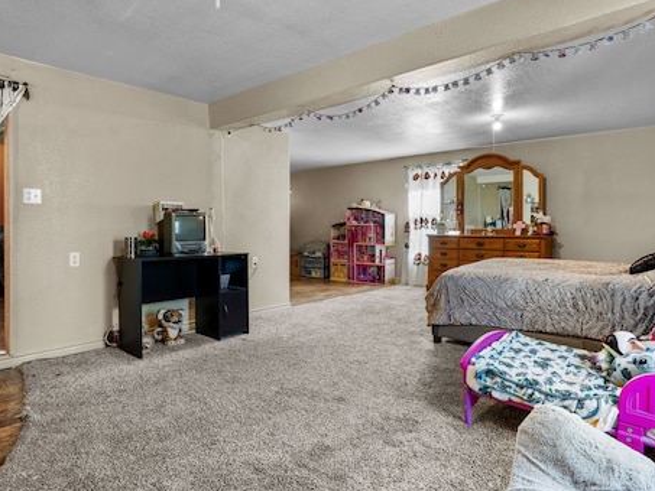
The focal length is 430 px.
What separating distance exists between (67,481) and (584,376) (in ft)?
7.43

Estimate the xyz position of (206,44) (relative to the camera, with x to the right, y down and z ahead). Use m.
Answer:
(-0.79, -1.31, 2.67)

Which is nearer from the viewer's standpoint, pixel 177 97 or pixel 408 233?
pixel 177 97

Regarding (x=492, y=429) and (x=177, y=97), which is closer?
(x=492, y=429)

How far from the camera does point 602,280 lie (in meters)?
2.94

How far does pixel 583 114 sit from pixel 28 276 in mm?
5197

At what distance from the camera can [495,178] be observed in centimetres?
594

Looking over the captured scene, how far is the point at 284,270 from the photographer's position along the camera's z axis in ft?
16.0

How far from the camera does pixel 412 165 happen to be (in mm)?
6846

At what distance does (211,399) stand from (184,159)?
231 cm

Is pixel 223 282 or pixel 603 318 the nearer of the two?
pixel 603 318

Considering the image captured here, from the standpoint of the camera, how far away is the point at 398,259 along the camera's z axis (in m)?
7.25

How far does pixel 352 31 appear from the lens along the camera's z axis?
255 centimetres

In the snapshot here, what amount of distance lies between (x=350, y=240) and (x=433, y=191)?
5.27 ft

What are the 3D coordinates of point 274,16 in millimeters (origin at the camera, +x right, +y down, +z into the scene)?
(-306, -1291, 2338)

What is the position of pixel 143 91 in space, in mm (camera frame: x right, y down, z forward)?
(-1579, -1321, 3509)

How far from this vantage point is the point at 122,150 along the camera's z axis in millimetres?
3388

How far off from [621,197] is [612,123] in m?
0.92

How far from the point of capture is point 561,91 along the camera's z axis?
3727 millimetres

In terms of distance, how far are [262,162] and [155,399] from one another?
284 centimetres

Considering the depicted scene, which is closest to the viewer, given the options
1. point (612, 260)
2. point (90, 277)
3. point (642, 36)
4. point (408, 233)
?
point (642, 36)

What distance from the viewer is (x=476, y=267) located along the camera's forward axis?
365 cm

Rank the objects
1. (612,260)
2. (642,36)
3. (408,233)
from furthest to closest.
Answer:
1. (408,233)
2. (612,260)
3. (642,36)
